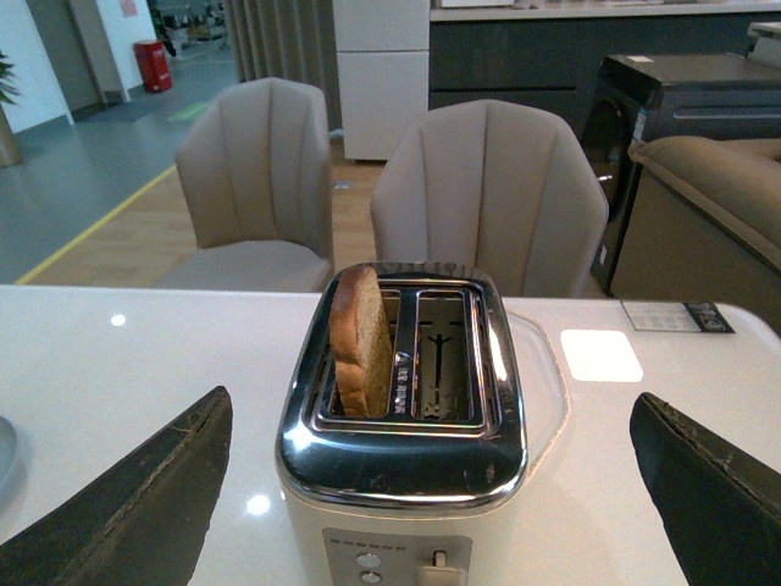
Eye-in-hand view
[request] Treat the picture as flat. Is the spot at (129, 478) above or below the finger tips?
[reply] In the picture, the spot at (129, 478) is below the finger tips.
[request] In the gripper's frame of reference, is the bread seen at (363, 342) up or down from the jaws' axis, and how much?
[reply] For the arm to point straight at the bread seen at (363, 342), its up/down shift in the gripper's frame is 4.9 inches down.
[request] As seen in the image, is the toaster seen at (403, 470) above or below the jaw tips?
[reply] In the image, the toaster seen at (403, 470) is below the jaw tips.
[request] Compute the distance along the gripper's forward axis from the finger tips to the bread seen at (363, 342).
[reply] Still 7.8 inches.
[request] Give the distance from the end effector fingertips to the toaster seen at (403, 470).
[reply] Roughly 7.2 inches.
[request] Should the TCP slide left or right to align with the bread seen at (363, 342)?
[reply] Pretty sure it's left.
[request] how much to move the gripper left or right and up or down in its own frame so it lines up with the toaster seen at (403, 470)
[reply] You'd move 0.1 inches to the left and 5.8 inches down.
